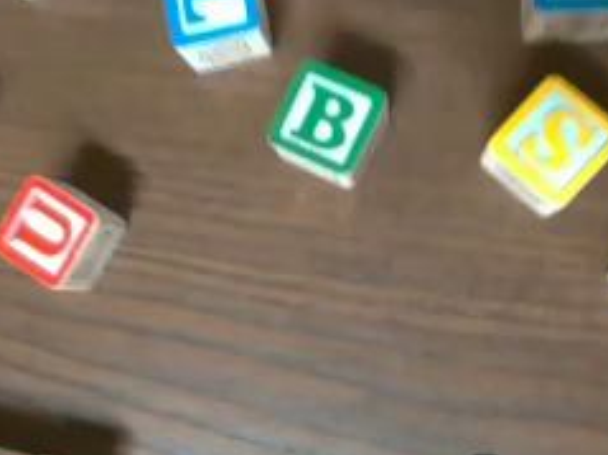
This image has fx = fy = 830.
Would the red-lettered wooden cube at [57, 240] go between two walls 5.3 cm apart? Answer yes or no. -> yes
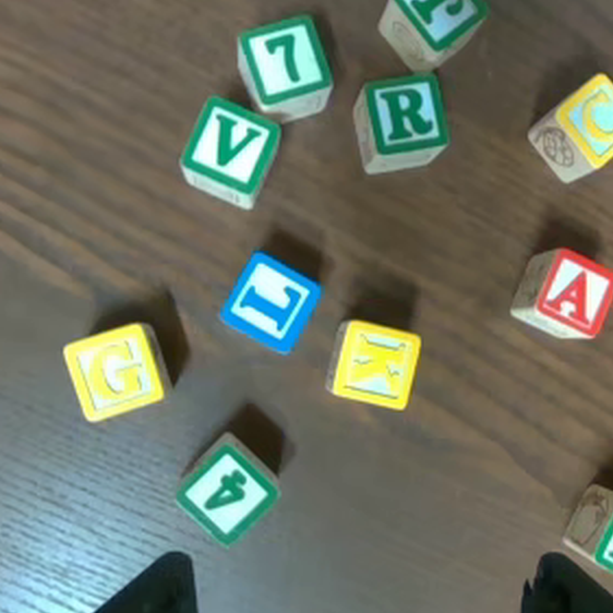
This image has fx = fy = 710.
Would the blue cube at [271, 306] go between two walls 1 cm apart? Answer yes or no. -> no
